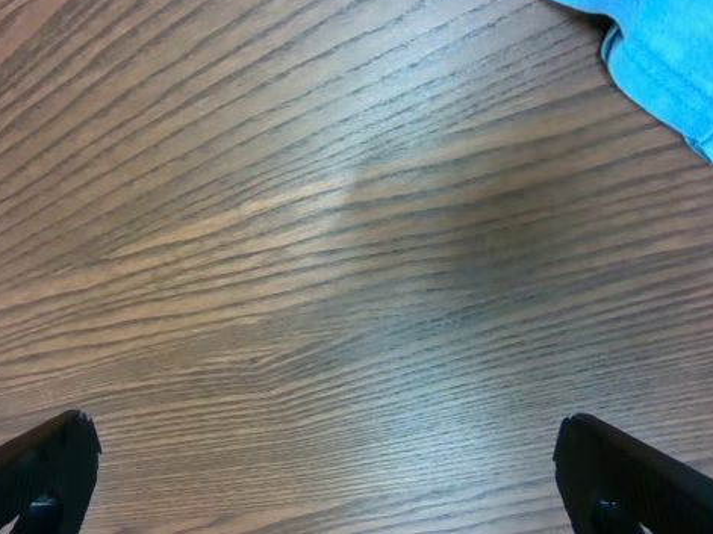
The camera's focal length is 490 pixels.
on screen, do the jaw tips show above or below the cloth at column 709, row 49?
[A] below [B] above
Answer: A
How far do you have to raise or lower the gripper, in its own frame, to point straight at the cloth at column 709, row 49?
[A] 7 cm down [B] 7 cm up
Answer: B
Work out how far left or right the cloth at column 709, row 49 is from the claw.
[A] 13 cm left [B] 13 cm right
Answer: B
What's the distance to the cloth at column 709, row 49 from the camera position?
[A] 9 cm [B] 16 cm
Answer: B
